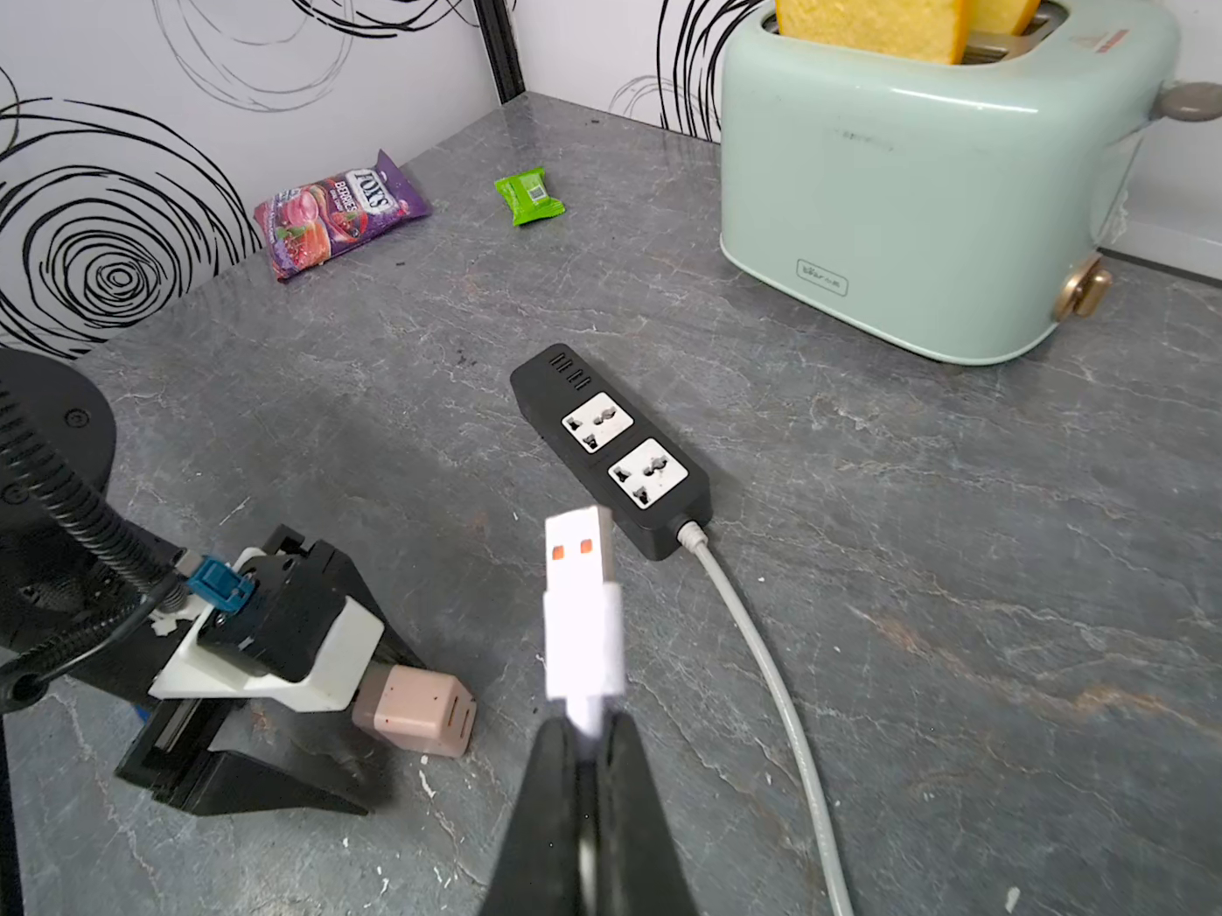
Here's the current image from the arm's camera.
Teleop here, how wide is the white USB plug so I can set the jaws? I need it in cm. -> 1.3 centimetres
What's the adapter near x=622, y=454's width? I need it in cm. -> 5.5 centimetres
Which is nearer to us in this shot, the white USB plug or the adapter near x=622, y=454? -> The white USB plug
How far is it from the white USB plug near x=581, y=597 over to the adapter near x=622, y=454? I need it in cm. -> 25.3 centimetres
